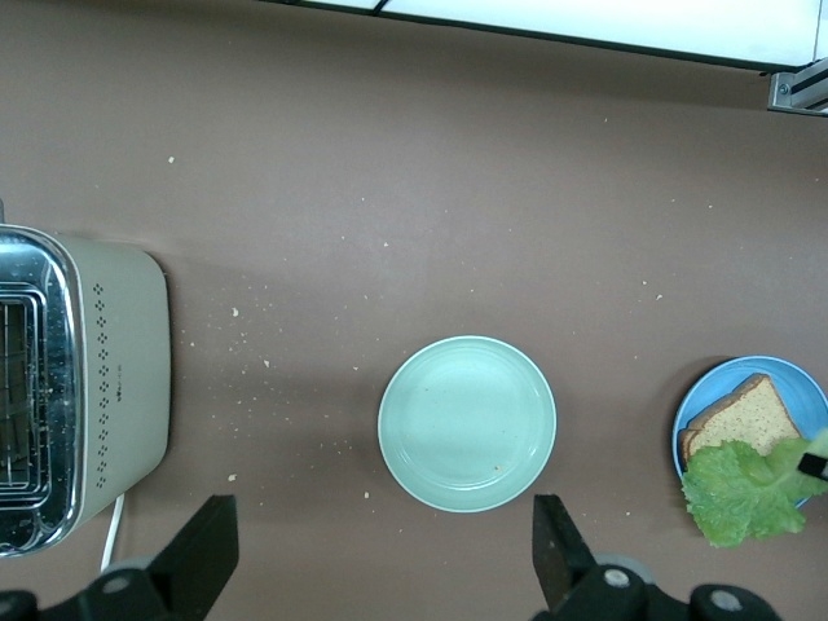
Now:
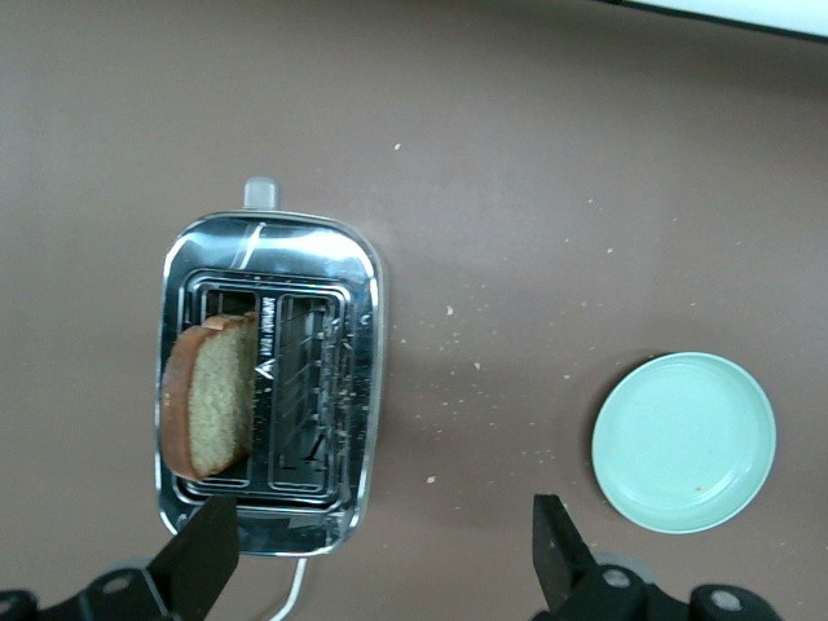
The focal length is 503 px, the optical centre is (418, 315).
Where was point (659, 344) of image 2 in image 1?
[443, 331]
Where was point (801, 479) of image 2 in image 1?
[595, 450]
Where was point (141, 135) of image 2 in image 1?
out of view
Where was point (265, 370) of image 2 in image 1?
out of view
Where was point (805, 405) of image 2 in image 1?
[591, 380]
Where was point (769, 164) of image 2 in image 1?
[531, 155]
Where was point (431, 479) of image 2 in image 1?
[232, 477]
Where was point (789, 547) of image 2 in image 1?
[590, 517]
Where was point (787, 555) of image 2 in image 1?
[589, 525]
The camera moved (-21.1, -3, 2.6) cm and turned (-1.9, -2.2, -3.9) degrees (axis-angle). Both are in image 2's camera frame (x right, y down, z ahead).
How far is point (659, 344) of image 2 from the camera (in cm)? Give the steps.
Match in image 1: (443, 331)
Lens distortion: small
With the camera's turn undone = (443, 331) rotated by (1.9, 2.2, 3.9) degrees = (462, 317)
Shift in x = 462 − 659 = -197 px
Pixels from centre = 462 − 418 = 44 px
Depth = (focal length × move right − pixels from centre × move ahead) ÷ shift = (503 × (-21.1) − 44 × 2.6) ÷ (-197) = (-10613.3 − 114.4) ÷ (-197) = -10727.7 ÷ (-197) = 54.5 cm
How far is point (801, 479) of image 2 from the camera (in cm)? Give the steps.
Match in image 1: (595, 450)
Lens distortion: small
With the camera's turn undone = (595, 450) rotated by (1.9, 2.2, 3.9) degrees = (606, 446)
Shift in x = 606 − 801 = -195 px
Pixels from centre = 606 − 418 = 188 px
Depth = (focal length × move right − pixels from centre × move ahead) ÷ shift = (503 × (-21.1) − 188 × 2.6) ÷ (-195) = (-10613.3 − 488.8) ÷ (-195) = -11102.1 ÷ (-195) = 56.9 cm
